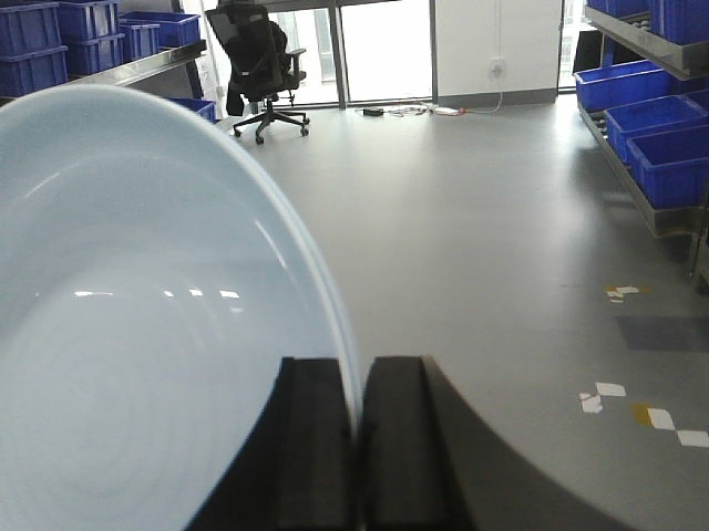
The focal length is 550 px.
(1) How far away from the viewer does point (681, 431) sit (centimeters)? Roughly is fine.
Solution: 132 cm
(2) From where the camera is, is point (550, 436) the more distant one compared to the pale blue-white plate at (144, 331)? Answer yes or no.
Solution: Yes
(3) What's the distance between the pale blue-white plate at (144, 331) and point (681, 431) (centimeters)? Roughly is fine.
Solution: 149 cm
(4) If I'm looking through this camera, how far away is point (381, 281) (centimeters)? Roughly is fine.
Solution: 211 cm
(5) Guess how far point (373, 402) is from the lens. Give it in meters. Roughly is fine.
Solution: 0.10 m
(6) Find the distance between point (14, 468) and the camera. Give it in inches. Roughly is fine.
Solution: 7 in
